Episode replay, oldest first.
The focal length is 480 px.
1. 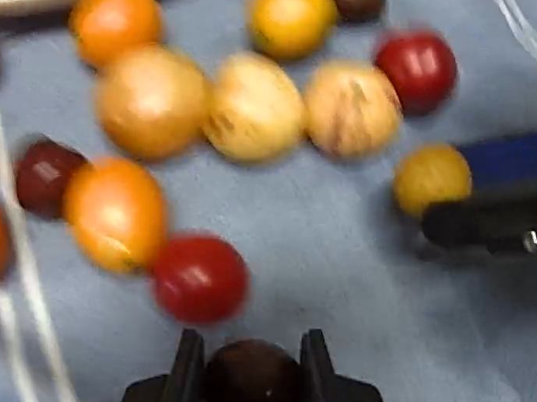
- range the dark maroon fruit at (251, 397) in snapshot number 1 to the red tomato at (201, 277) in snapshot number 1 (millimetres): 46
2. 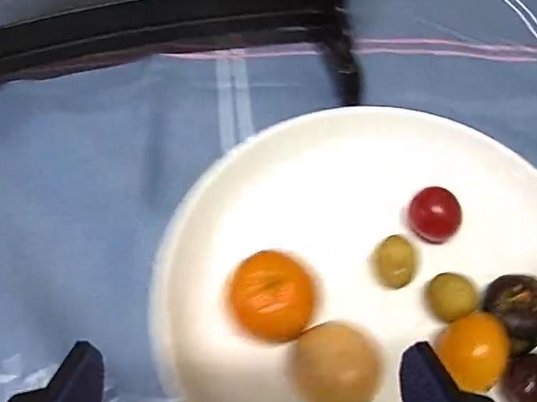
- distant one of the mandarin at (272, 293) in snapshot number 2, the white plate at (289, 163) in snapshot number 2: white plate
